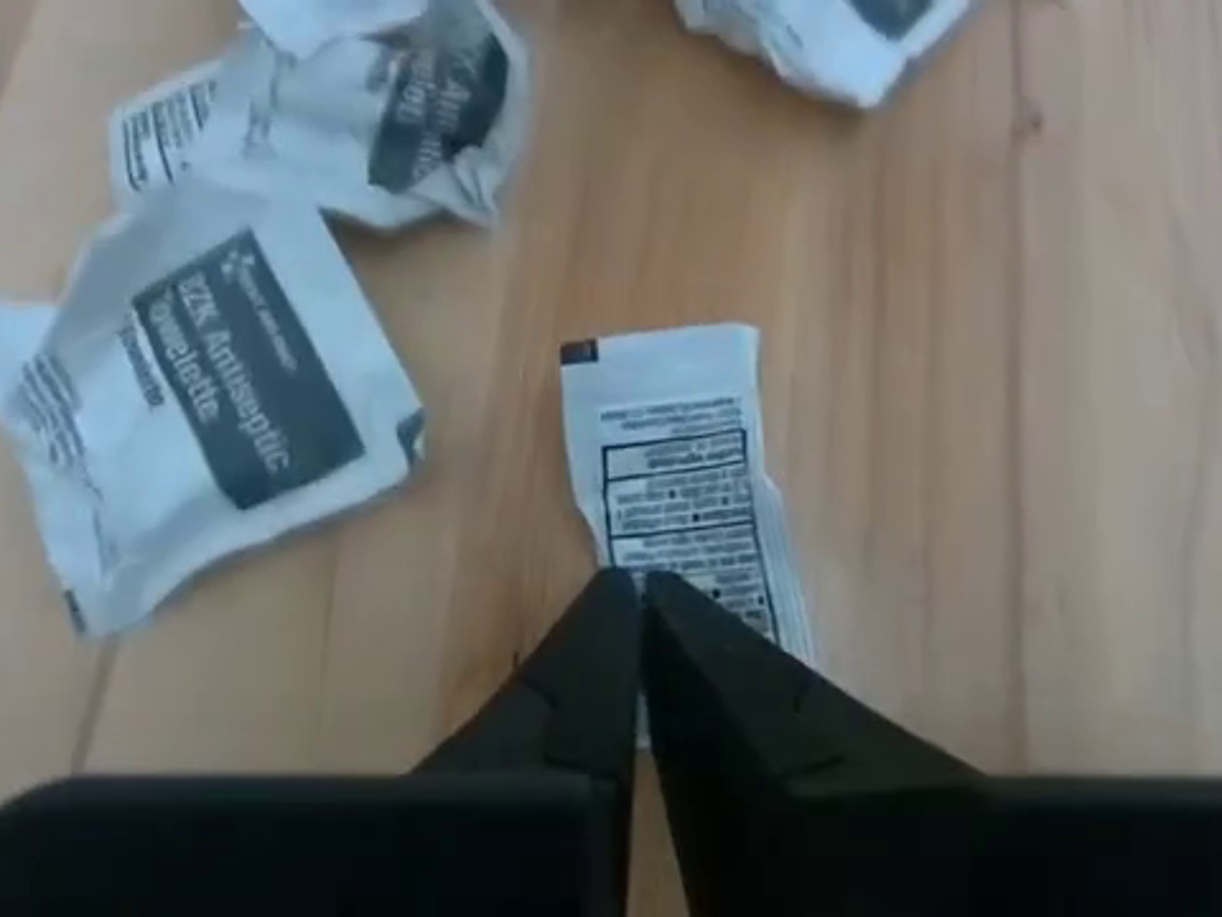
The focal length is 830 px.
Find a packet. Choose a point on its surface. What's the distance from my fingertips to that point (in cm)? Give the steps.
Where the fingertips would meet: at (638, 602), depth ≈ 10.9 cm
Packet: at (199, 396), depth ≈ 11.1 cm
Ahead = object depth - fingertip depth = 11.1 - 10.9 = 0.2 cm
Right of the fingertips ≈ -5.9 cm
Down from the fingertips ≈ -2.7 cm
Total distance = √(ahead² + right² + down²) = √(0.2² + (-5.9)² + (-2.7)²) = 6.5 cm
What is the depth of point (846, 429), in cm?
11.6
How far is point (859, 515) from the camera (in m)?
0.112
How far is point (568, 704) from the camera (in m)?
0.069
